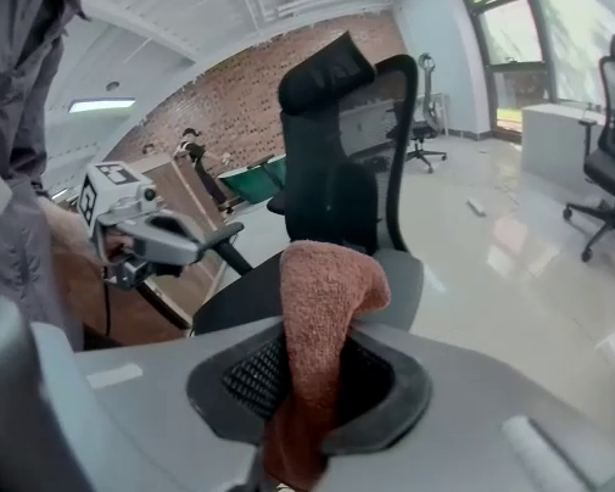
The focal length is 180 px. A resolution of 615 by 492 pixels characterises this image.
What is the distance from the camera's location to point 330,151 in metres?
0.497

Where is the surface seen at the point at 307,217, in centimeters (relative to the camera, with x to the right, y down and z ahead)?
(0.0, -9.7, 61.8)

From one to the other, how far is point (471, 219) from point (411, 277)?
1231mm

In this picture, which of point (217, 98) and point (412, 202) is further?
point (217, 98)

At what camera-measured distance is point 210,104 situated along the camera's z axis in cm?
246.5

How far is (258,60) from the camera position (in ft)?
6.960

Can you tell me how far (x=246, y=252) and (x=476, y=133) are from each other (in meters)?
3.404

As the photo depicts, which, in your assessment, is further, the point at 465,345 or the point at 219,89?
the point at 219,89

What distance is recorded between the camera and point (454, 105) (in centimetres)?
178.6

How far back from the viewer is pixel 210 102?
2454 mm

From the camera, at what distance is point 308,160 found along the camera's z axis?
564 millimetres

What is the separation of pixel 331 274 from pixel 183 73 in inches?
167.08

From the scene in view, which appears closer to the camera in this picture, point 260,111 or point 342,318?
point 342,318

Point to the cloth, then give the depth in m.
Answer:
(318, 316), 0.078 m

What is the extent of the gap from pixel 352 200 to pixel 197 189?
1345 millimetres

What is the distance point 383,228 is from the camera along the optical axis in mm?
431

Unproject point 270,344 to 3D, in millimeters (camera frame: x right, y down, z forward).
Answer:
(-16, 44, 78)

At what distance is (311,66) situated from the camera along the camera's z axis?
41.0cm
